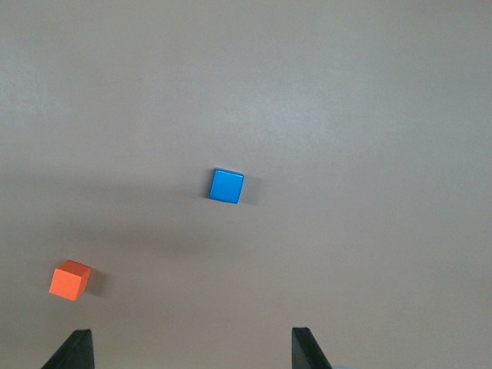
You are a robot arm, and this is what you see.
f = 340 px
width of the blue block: 5 centimeters
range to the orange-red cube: 60 centimeters
